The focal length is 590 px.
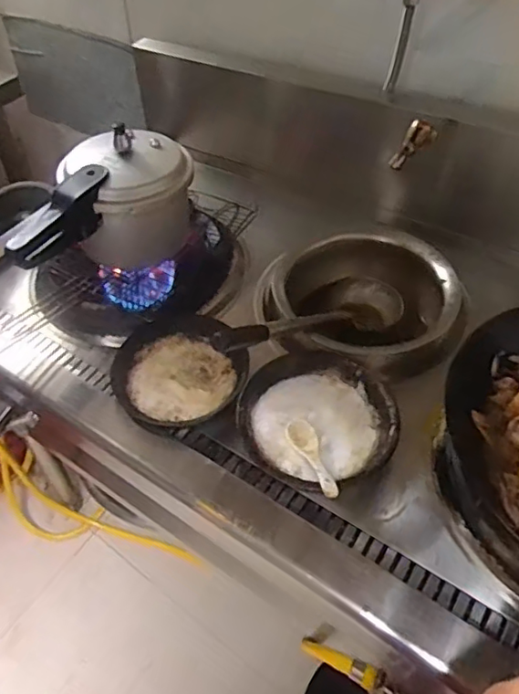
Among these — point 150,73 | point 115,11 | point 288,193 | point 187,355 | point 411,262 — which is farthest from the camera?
point 288,193

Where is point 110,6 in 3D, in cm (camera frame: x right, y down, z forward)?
(-32.5, -74.4, 120.1)

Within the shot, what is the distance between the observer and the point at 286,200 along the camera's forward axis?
58.13 inches

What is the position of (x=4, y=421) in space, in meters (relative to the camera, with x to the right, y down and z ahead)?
(-0.383, 0.110, 0.867)

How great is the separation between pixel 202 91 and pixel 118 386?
92.9cm

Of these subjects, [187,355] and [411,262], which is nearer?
[187,355]

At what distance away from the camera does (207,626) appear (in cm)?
139.2

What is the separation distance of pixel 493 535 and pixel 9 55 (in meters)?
1.56

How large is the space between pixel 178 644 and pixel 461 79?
127.3cm

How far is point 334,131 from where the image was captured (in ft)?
4.68

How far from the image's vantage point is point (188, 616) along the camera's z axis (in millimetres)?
1401

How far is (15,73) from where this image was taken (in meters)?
1.44

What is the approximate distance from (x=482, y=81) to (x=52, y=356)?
77.6cm

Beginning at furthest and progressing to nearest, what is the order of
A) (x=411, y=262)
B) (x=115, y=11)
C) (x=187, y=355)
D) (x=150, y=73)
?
(x=150, y=73)
(x=115, y=11)
(x=411, y=262)
(x=187, y=355)

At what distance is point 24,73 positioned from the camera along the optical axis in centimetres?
144.8

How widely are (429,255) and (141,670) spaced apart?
1093 millimetres

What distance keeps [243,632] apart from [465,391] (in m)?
0.89

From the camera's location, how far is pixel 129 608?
1407 millimetres

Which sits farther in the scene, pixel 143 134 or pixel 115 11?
pixel 115 11

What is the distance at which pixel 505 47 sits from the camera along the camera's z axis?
0.82 meters

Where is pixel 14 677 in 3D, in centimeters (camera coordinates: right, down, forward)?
(-54.4, 72.2, 133.5)

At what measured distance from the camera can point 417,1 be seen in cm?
79.2
